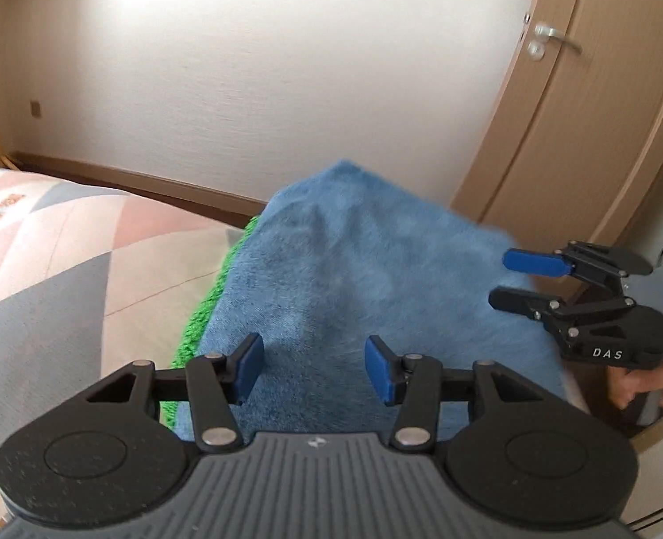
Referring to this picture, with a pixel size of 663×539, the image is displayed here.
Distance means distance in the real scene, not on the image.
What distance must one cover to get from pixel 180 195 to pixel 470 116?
3.834 feet

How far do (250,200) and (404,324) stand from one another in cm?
116.1

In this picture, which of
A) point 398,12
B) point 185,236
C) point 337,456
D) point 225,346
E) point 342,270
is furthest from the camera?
point 398,12

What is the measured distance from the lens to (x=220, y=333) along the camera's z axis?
180 millimetres

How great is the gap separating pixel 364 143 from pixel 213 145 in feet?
1.818

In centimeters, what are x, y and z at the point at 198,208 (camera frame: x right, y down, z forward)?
(-55.7, -25.5, 127.7)

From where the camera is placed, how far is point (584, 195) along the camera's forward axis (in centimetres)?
90.3

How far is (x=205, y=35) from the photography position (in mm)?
816

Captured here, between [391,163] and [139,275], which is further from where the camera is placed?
[391,163]

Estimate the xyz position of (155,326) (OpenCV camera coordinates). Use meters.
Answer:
(-0.139, 0.046, 0.231)

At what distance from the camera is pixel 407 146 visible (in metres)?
1.042

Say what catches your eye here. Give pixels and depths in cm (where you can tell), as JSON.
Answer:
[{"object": "blue cloth", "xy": [344, 263], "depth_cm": 22.9}, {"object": "door", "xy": [588, 134]}, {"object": "bed", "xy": [57, 267], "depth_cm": 21.9}, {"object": "green cloth", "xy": [198, 321]}]

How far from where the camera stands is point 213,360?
0.099m

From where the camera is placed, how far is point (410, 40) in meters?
0.796

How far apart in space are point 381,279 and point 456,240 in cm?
9.4

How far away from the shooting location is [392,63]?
85.6cm

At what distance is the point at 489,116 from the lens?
3.024 feet

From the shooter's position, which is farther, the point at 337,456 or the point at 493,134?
the point at 493,134
